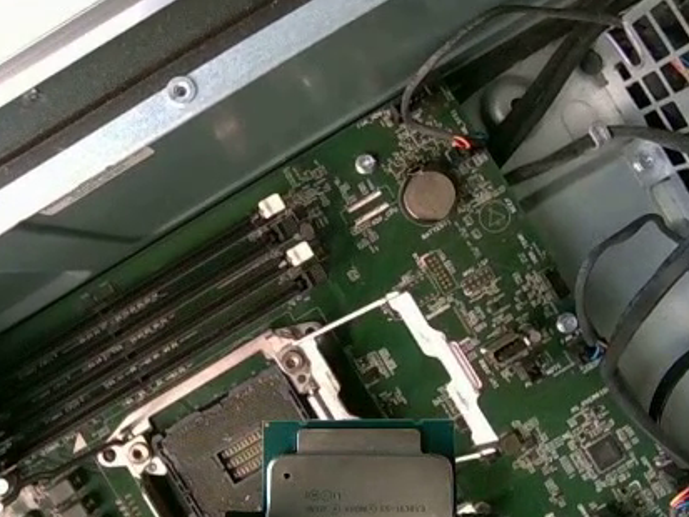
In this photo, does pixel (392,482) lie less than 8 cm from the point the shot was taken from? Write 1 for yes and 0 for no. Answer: 0
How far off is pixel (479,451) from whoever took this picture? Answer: Approx. 26.1 cm
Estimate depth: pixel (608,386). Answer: Approx. 25.2 cm
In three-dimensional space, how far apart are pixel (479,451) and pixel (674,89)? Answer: Approx. 15.3 cm
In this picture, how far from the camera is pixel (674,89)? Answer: Approx. 24.2 cm
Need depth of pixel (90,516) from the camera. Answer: Approx. 25.5 cm
